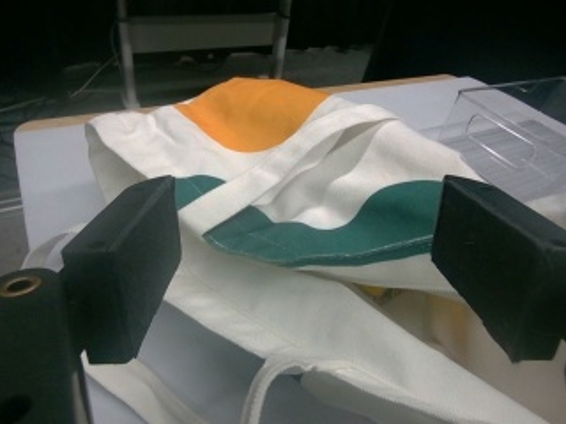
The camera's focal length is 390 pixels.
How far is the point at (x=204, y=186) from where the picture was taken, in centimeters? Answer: About 24.6 cm.
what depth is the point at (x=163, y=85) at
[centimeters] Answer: Estimated at 193.8 cm.
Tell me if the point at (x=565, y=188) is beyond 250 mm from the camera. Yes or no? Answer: yes
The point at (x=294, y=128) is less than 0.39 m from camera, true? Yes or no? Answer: yes
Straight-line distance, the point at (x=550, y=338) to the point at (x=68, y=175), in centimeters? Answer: roughly 39.6 cm
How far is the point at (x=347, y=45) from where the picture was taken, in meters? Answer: The point at (x=347, y=45) sits about 2.604 m away.
